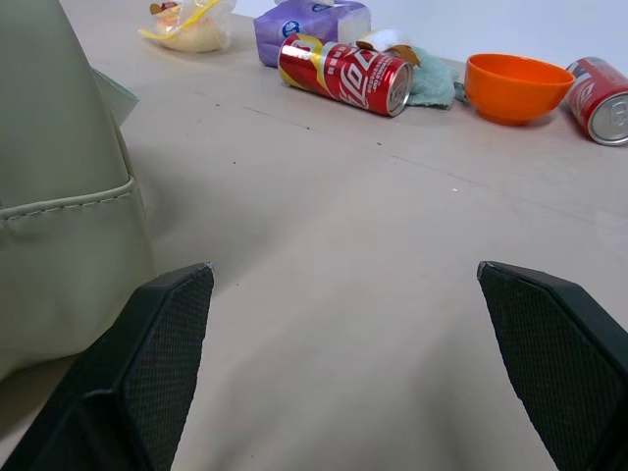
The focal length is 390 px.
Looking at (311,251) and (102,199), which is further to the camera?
(311,251)

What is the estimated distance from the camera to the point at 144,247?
145mm

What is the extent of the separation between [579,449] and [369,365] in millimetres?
107

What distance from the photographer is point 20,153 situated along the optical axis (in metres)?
0.108

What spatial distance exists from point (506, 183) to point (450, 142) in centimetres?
7.3

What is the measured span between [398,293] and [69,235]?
150 mm

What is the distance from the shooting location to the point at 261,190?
27.4 centimetres

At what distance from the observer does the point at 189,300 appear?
0.274 ft

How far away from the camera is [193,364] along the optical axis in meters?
0.084

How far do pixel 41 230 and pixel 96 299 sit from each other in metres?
0.031

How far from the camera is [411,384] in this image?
16.0 centimetres

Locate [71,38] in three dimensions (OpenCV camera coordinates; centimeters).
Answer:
(-6.9, -5.7, 11.2)

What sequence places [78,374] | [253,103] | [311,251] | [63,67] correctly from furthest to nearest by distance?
[253,103] → [311,251] → [63,67] → [78,374]

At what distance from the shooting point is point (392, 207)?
0.270 m

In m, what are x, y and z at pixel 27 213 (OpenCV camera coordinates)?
(-0.080, -0.006, 0.110)

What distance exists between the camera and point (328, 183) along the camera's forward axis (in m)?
0.289

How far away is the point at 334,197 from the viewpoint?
274mm

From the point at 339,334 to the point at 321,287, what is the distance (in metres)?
0.031

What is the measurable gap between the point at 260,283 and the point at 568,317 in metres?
0.154

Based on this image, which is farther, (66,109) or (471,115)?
(471,115)

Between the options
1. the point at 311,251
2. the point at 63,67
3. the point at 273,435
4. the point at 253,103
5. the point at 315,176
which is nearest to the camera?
the point at 63,67

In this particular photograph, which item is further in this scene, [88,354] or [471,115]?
[471,115]

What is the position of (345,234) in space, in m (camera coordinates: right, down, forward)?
(0.023, 0.000, 0.243)
